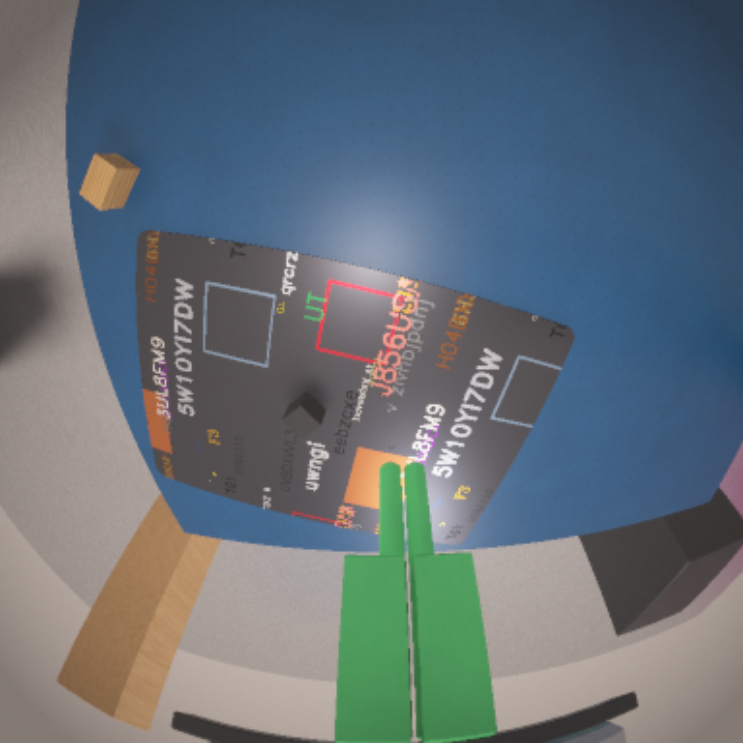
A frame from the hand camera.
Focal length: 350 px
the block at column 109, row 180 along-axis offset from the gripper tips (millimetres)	127
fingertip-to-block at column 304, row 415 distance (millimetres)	136
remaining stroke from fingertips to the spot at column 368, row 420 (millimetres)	121
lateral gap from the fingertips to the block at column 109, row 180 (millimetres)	206 left
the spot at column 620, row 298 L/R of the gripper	right
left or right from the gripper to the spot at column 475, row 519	right
